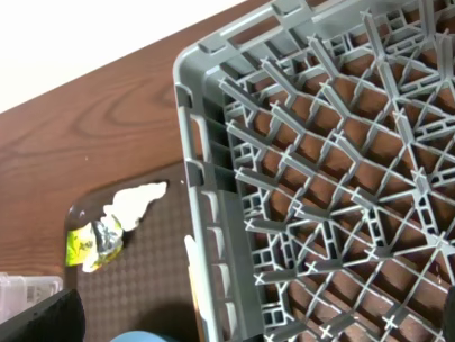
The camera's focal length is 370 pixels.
Input: Side of the grey rack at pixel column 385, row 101 with respect to the end effector: left or right? Tell me briefly.
Output: Right, as far as I can tell.
Input: What distance along the pointing axis separates the jaws from the grey rack? No need to be exact. Answer in a sentence.
Output: That'd be 0.32 meters.
